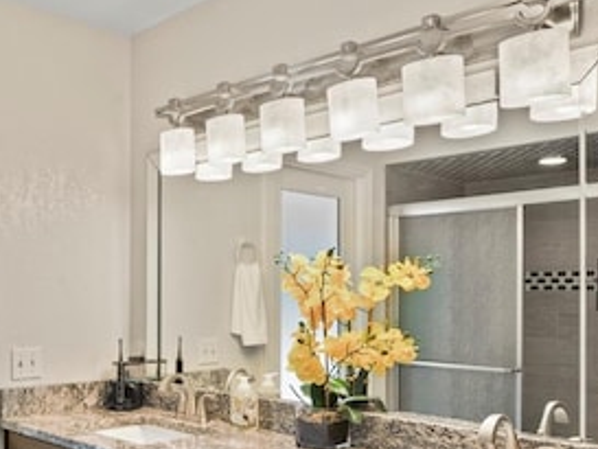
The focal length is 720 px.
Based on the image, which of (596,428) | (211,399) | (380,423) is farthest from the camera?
(211,399)

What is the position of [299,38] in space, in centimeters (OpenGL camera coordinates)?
(-1, 58, -236)

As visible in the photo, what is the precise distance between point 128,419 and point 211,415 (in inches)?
11.9

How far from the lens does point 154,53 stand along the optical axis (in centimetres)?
289

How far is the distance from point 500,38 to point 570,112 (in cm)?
29

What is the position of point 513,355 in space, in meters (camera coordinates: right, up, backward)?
(0.53, -0.33, -1.86)

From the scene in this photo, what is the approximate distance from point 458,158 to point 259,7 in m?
0.92

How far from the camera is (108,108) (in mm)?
2906

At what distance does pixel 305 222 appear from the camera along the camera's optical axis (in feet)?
7.69

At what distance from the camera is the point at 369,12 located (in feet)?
7.19

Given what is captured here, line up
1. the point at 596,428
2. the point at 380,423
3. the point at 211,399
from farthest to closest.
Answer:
1. the point at 211,399
2. the point at 380,423
3. the point at 596,428

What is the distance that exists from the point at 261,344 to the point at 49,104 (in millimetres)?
1219

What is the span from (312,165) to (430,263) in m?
0.53

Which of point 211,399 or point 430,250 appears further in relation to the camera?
point 211,399

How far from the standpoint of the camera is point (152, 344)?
277 cm

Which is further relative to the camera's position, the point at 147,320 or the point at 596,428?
the point at 147,320

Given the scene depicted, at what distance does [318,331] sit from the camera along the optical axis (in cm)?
211

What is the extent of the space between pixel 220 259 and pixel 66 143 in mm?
764

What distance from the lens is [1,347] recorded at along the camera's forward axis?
8.11ft

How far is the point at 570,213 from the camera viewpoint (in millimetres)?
1781

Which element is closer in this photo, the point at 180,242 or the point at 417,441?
the point at 417,441

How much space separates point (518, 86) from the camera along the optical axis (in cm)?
176

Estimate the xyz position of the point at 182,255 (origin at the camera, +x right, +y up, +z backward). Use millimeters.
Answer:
(-448, -120, -2734)
